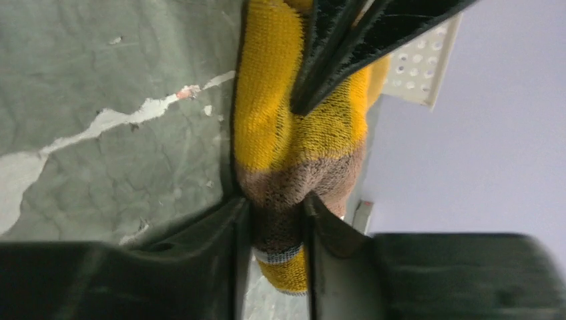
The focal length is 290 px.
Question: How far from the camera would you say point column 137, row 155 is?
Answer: roughly 3.2 in

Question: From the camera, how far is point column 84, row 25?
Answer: roughly 2.4 in

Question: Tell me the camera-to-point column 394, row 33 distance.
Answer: roughly 3.6 in

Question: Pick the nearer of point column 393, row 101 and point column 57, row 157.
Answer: point column 57, row 157

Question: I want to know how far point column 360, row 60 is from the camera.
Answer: roughly 4.0 in

